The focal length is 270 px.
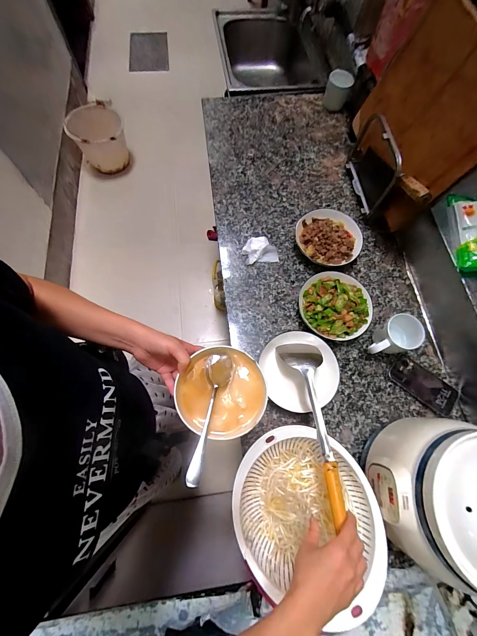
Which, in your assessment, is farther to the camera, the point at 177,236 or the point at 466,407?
the point at 177,236

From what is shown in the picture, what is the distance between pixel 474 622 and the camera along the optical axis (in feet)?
1.60

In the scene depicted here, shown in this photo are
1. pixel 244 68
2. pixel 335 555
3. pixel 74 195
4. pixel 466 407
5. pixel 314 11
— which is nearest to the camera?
pixel 335 555

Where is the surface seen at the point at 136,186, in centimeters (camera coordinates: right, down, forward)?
(-67.3, -86.5, 175.8)

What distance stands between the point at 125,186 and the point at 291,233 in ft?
4.92

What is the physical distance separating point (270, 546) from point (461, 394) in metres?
0.52

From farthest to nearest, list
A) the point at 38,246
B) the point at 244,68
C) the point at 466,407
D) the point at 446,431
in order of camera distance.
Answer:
the point at 38,246 > the point at 244,68 > the point at 466,407 > the point at 446,431

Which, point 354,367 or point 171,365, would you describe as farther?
point 354,367

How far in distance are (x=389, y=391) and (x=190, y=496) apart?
97.1cm

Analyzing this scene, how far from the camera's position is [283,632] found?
0.29 metres

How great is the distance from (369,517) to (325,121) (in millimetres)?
1044

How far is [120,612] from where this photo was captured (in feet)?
1.55

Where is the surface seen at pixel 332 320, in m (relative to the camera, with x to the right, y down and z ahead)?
(0.212, 0.005, 0.604)

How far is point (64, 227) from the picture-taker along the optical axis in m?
1.48

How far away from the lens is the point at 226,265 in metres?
0.70

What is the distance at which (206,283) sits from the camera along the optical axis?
1.53 metres

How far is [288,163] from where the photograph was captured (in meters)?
0.80

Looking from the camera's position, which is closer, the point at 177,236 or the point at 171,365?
the point at 171,365

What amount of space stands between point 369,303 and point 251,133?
2.054 feet

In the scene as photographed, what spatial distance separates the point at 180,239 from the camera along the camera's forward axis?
171.9 centimetres

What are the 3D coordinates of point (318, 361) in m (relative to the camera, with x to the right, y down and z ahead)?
(0.168, 0.091, 0.561)

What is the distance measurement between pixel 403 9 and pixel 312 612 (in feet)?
3.73

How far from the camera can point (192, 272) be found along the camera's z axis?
1.64 m
